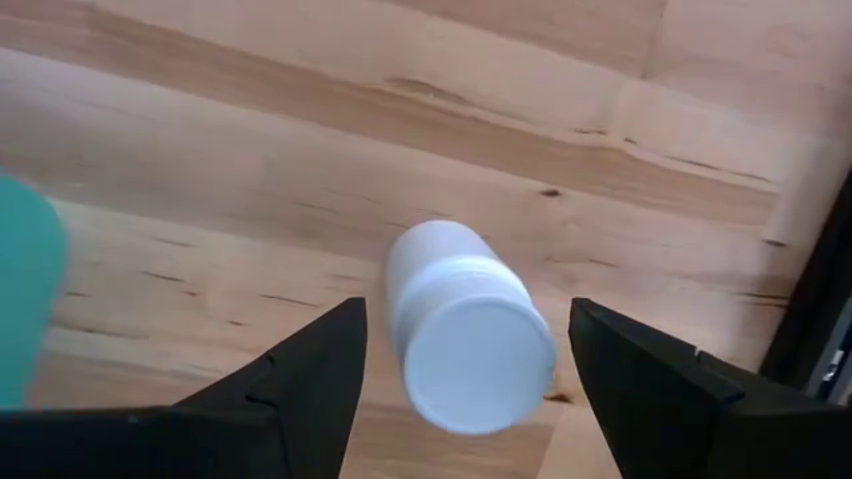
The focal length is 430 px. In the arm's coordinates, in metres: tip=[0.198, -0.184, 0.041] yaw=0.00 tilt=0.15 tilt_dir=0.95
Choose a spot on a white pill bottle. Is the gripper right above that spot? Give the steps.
White pill bottle: pixel (465, 326)
Where the gripper would land: (474, 312)
Gap right in the image: about -0.005 m
Gap up in the image: about 0.004 m
Image right, in the arm's axes = (cos(yaw), sin(yaw)) = (cos(0.00), sin(0.00)) = (1.000, 0.000)
Image up, in the arm's axes = (-sin(yaw), cos(yaw)) = (0.000, 1.000)
Move = gap right * image right + gap up * image up = -0.005 * (1.000, 0.000) + 0.004 * (0.000, 1.000) = (-0.005, 0.004) m
Target = tip + move = (0.198, -0.184) + (-0.005, 0.004) = (0.193, -0.180) m
Distance to move = sqrt((-0.005)^2 + 0.004^2) = 0.006 m
Lined up (within 0.02 m)? 0.006 < 0.02, so yes
